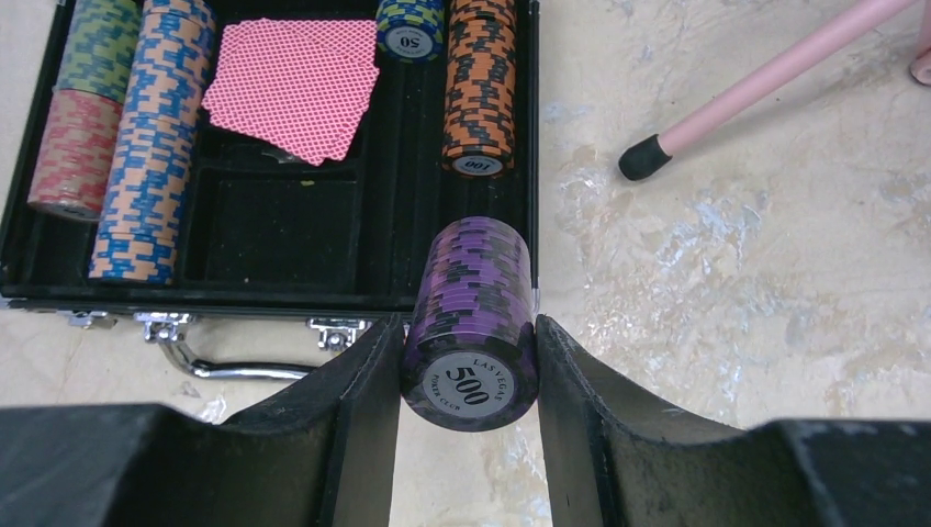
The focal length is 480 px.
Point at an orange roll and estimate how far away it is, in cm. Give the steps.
Position in the image: (480, 88)
Endpoints: (446, 87), (515, 88)
Span in the image = sqrt((515 - 446)^2 + (88 - 87)^2) = 69 px
True span: about 3.8 cm
Depth = focal length * true span / span in the image = 480 * 3.8 / 69 = 26.4 cm
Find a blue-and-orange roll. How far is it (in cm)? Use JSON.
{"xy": [148, 143], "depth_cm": 26.0}
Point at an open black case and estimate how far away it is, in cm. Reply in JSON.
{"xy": [280, 236], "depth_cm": 28.4}
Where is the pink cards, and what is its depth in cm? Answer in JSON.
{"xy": [294, 82], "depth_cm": 28.2}
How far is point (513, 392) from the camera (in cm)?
13.4
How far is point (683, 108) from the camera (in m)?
0.297
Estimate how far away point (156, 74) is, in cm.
26.8
